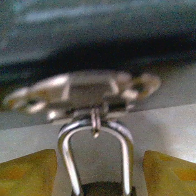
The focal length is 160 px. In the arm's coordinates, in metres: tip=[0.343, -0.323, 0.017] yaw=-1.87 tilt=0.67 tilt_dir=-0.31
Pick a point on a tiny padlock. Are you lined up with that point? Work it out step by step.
Tiny padlock: pixel (102, 189)
Spot straight below the gripper: (100, 157)
Gap right in the picture ≈ 0.002 m
Gap up in the picture ≈ -0.015 m
Picture right, in the arm's axes = (cos(yaw), sin(yaw)) = (cos(-1.87), sin(-1.87)) = (-0.295, -0.956)
Picture up, in the arm's axes = (-sin(yaw), cos(yaw)) = (0.956, -0.295)
Move = gap right · picture right + gap up · picture up = 0.002 · (-0.295, -0.956) + (-0.015) · (0.956, -0.295) = (-0.015, 0.003) m
Goal = tip + move = (0.343, -0.323) + (-0.015, 0.003) = (0.328, -0.320) m
Length of the move = √((-0.015)² + 0.003²) = 0.015 m
Lined up (within 0.02 m)? 0.015 < 0.02, so yes
